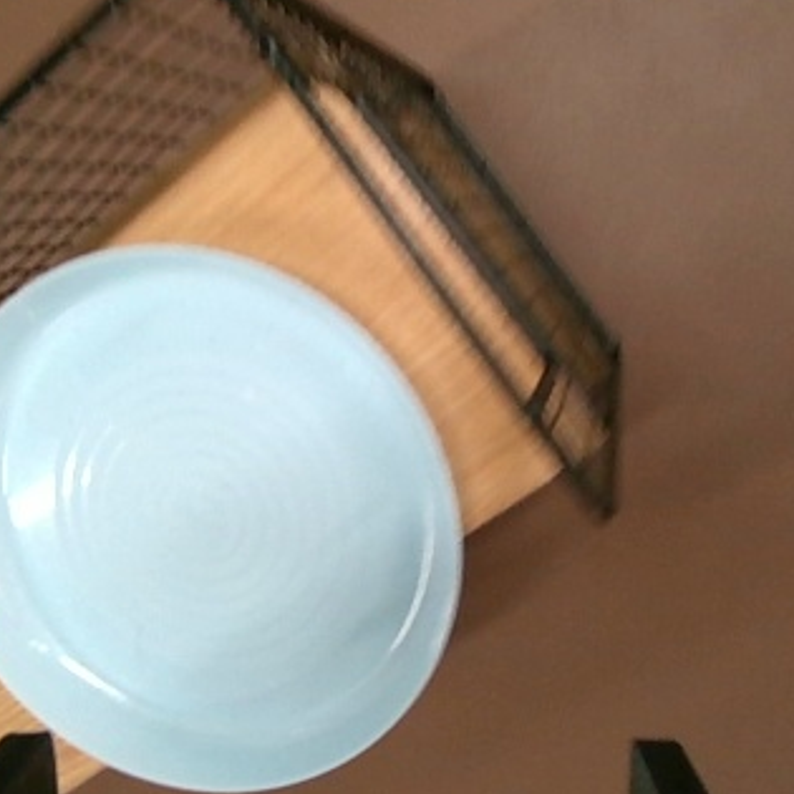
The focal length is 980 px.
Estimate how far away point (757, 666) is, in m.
0.47
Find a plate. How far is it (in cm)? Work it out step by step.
Location: (195, 517)
Opposite edges: (195, 248), (195, 787)
Size in pixels = 787 - 248 = 539 px
Actual size ~ 18.0 cm
Distance from the camera = focal length * actual size / size in pixels = 980 * 18.0 / 539 = 32.7 cm
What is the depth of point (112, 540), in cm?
32.9
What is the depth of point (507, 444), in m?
0.31
